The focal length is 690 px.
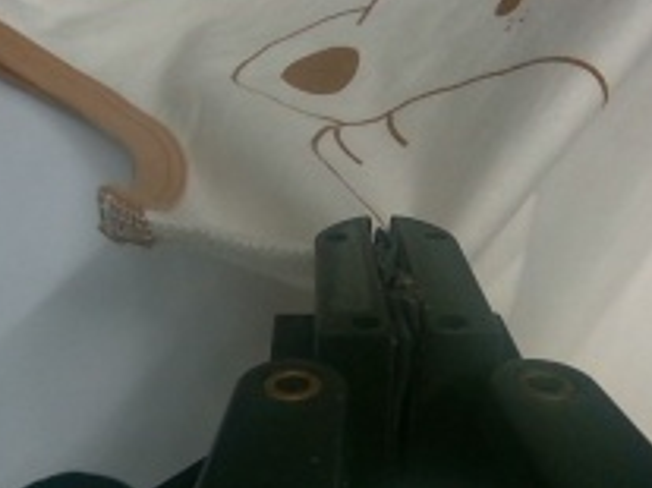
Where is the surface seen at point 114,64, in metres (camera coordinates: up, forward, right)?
(0.056, 0.213, -0.066)

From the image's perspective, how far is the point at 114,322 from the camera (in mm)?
178

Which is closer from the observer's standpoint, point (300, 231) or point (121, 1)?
point (300, 231)

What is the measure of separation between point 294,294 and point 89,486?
0.122 meters

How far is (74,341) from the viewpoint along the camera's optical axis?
17.5 centimetres

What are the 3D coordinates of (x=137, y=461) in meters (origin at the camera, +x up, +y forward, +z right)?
(-0.053, 0.163, -0.046)

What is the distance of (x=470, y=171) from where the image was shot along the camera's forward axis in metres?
0.149

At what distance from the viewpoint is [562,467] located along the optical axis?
2.39 inches

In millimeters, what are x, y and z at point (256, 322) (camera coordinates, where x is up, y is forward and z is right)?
(-21, 178, -18)

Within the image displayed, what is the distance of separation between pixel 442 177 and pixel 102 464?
0.105 metres

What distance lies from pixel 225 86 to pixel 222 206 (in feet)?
0.130

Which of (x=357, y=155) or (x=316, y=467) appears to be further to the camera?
(x=357, y=155)

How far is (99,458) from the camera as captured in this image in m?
0.163

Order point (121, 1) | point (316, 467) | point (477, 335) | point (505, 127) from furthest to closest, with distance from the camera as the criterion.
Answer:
point (121, 1) > point (505, 127) > point (477, 335) > point (316, 467)

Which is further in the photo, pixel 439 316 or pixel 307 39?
pixel 307 39

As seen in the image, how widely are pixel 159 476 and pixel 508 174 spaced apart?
0.106 metres

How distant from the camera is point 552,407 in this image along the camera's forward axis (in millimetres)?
69

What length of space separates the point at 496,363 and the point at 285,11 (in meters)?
0.170

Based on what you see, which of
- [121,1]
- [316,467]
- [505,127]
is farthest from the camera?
[121,1]

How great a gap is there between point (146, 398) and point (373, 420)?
10.4 cm

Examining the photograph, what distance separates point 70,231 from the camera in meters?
0.188

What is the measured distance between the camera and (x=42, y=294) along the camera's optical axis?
0.180 m

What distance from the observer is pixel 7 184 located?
194mm
